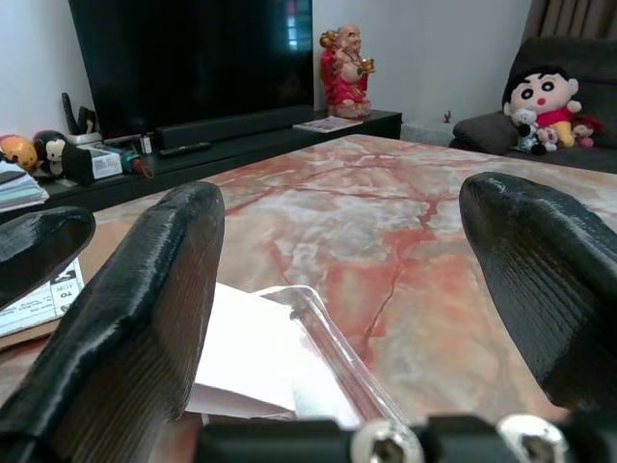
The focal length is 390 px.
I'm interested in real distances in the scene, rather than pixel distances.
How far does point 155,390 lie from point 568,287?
0.232 ft

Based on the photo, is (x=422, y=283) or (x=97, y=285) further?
(x=422, y=283)

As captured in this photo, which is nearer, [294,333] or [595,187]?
[294,333]

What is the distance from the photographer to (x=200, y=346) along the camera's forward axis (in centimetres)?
7.9

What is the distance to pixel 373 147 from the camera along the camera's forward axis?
2.615 ft

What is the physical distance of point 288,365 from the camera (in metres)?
0.26

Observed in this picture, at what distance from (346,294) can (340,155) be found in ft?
1.49

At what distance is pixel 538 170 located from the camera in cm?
63.6

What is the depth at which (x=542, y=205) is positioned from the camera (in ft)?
0.23

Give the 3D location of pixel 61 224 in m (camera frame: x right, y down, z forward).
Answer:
(-0.074, 0.000, 0.117)

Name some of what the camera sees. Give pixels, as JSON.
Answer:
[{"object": "paper", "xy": [253, 352]}]

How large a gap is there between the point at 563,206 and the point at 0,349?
36.0cm

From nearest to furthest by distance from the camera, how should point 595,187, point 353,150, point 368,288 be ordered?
point 368,288 < point 595,187 < point 353,150

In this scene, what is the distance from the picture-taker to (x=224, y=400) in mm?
212

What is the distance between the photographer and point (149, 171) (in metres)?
1.13

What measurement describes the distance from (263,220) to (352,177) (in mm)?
201

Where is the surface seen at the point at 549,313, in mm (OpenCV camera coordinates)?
(43, 16, 67)

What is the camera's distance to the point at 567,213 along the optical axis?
0.07 m
